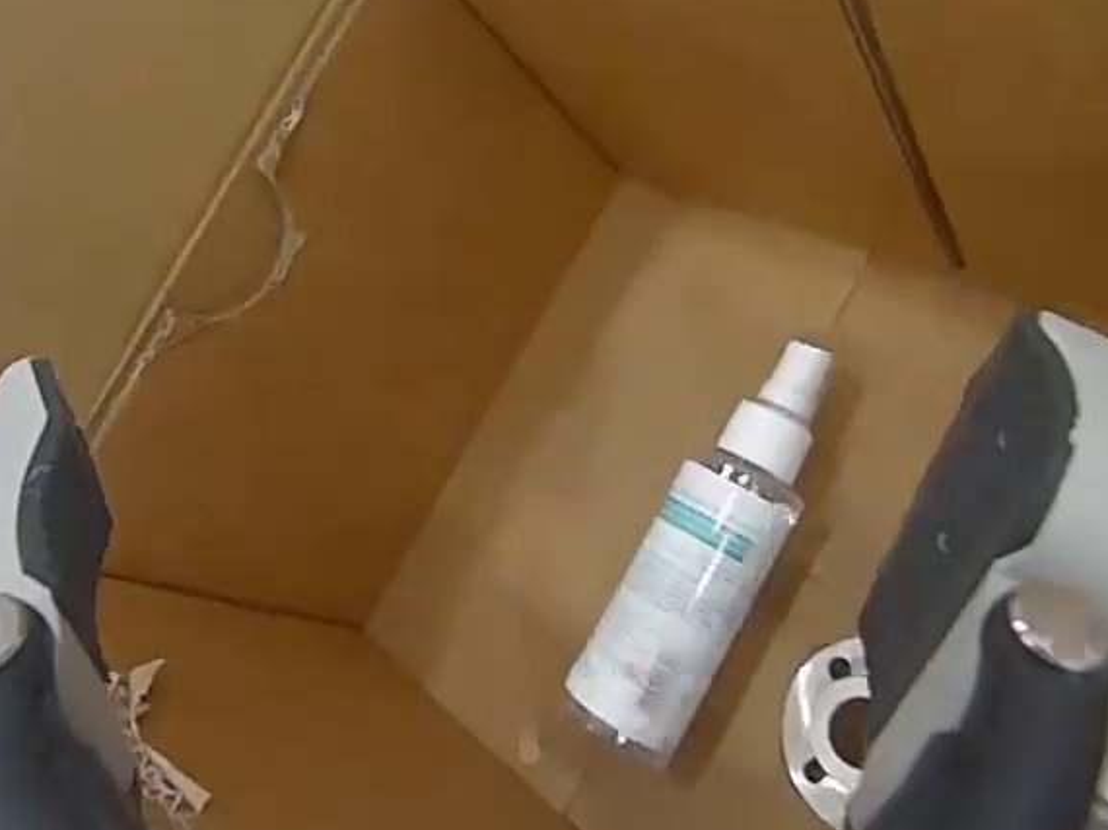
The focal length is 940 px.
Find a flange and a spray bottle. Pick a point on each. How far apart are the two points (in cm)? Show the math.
Flange: at (825, 706), depth ≈ 26.5 cm
Spray bottle: at (692, 582), depth ≈ 28.1 cm
Difference in the image plane ≈ 4.8 cm
Depth difference = 28.1 - 26.5 = 1.6 cm
Distance = √(difference in the image plane² + depth difference²) = √(4.8² + 1.6²) = 5.1 cm
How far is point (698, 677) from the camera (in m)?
0.280
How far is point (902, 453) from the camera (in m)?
0.292
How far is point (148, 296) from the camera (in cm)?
27.7
